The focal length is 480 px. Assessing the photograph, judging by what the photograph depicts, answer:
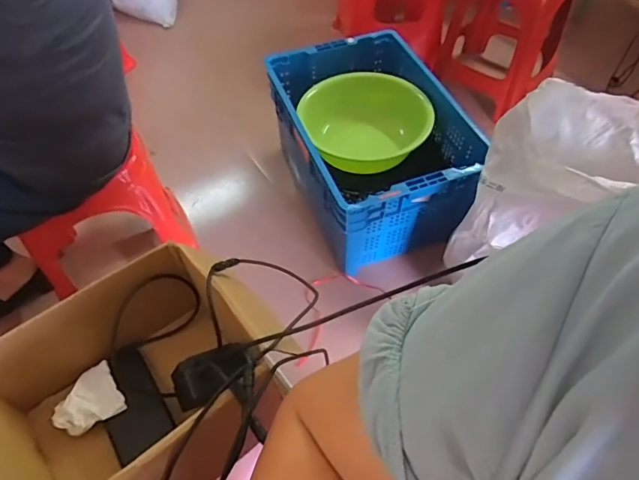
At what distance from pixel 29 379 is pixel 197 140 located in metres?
1.640

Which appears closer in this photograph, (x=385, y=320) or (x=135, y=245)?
(x=385, y=320)

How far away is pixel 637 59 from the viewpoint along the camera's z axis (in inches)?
64.07

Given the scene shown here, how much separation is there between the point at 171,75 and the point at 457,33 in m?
1.127

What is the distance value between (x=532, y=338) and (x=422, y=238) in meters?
1.097

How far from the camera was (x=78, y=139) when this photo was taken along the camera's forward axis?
28.45 inches

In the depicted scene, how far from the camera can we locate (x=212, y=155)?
83.78 inches

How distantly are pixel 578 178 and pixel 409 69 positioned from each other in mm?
679

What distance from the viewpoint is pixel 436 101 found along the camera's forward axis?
1.232 m

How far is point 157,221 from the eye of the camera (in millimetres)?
988

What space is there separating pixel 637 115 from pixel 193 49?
5.295 feet

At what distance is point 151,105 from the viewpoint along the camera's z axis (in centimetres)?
198.2

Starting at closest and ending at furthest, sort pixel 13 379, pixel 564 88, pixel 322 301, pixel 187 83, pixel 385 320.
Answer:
pixel 385 320 < pixel 13 379 < pixel 564 88 < pixel 322 301 < pixel 187 83

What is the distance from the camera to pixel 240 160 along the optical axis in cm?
217.1

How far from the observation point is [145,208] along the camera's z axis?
37.52 inches

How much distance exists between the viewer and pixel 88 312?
23.08 inches

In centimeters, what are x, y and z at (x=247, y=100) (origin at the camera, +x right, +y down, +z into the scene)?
(-30.8, -60.1, 206.3)

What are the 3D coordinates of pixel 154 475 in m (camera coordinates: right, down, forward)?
(-0.156, 0.222, 0.452)

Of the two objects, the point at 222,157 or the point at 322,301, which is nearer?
the point at 322,301

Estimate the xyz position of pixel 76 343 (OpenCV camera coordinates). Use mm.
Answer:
(-299, 127, 592)

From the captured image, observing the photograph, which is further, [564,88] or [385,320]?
[564,88]

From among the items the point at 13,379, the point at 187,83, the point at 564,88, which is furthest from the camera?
the point at 187,83

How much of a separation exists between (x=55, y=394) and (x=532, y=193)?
0.834 metres
